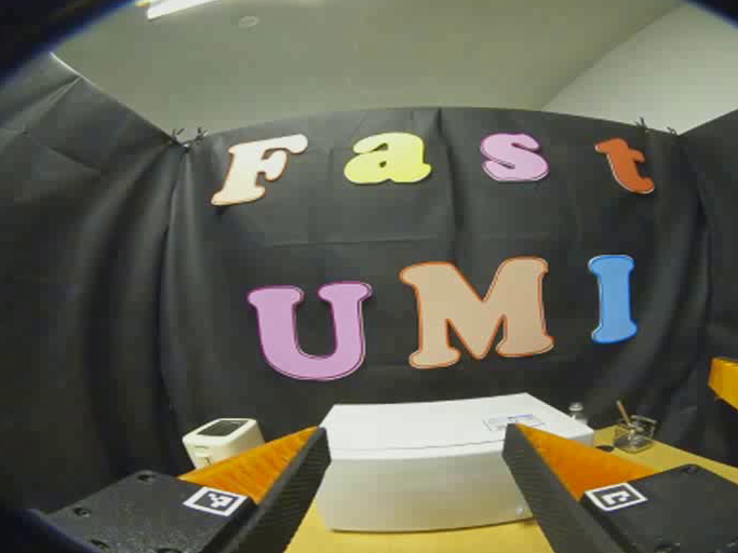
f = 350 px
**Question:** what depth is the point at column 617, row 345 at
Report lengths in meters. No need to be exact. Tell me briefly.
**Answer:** Looking through the camera, the point at column 617, row 345 is about 0.70m away.

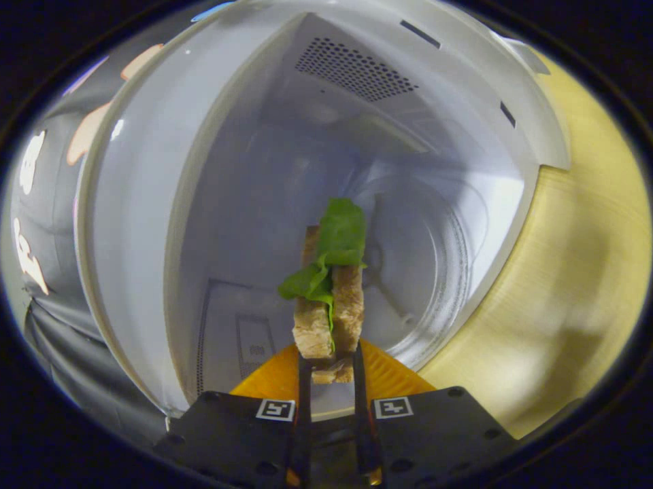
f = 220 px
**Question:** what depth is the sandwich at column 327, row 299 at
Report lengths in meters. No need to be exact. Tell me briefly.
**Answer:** Looking through the camera, the sandwich at column 327, row 299 is about 0.10m away.

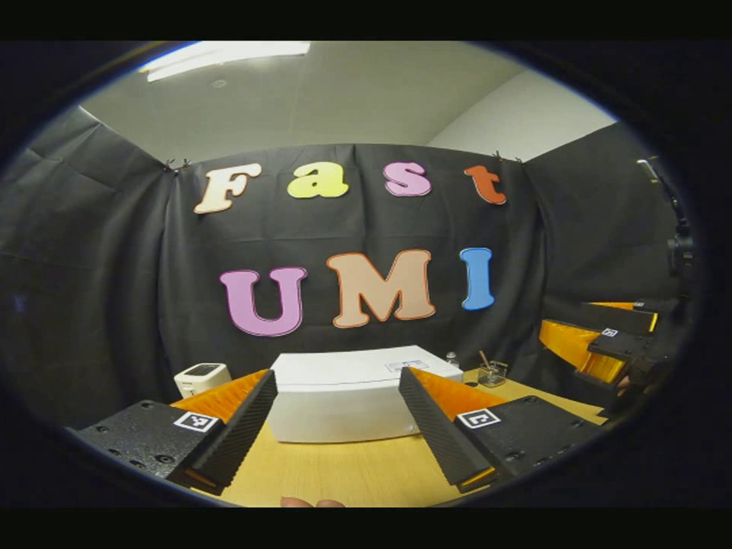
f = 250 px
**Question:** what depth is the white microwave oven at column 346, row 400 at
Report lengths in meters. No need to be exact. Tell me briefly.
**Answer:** Looking through the camera, the white microwave oven at column 346, row 400 is about 0.41m away.

